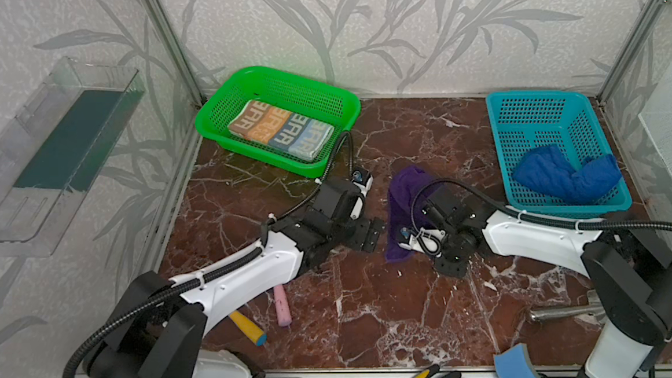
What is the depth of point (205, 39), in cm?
112.2
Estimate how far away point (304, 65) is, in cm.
119.5
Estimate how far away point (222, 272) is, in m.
0.51
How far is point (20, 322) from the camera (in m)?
0.68
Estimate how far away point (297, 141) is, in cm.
111.0
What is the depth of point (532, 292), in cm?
88.3
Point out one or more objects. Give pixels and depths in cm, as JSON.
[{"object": "purple pink toy rake", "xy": [285, 318], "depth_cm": 83.2}]
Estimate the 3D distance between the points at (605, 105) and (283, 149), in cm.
95.0
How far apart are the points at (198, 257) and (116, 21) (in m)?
0.54
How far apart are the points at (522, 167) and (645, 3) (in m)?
0.50
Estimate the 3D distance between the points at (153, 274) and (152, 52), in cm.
75.8
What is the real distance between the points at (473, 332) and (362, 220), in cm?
31.6
